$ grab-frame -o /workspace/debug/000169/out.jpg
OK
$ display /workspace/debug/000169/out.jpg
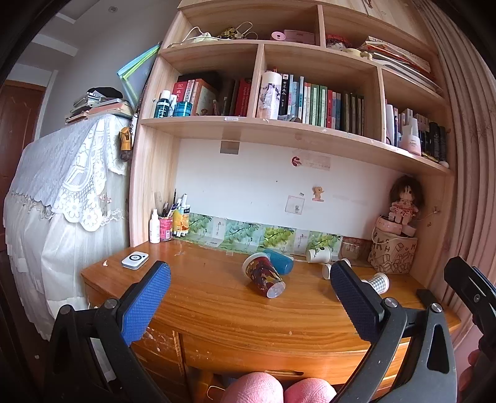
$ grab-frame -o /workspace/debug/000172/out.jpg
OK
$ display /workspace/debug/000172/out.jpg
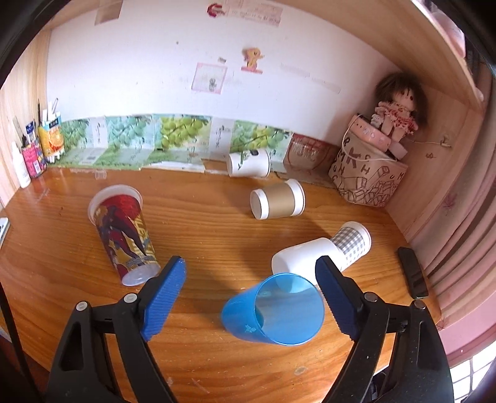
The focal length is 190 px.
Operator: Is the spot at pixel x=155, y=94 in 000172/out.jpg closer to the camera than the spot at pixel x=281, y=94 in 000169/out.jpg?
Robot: Yes.
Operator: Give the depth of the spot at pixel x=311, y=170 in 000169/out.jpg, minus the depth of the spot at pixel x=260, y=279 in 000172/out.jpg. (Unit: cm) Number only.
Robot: 48.9
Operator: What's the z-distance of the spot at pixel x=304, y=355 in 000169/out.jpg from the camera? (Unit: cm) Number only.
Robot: 26.4
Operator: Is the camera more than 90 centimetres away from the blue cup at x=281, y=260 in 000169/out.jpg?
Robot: No.
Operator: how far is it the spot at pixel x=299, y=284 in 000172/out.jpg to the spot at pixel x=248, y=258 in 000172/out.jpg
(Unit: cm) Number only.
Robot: 13.8
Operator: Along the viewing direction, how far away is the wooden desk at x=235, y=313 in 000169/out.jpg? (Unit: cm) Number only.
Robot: 37.2
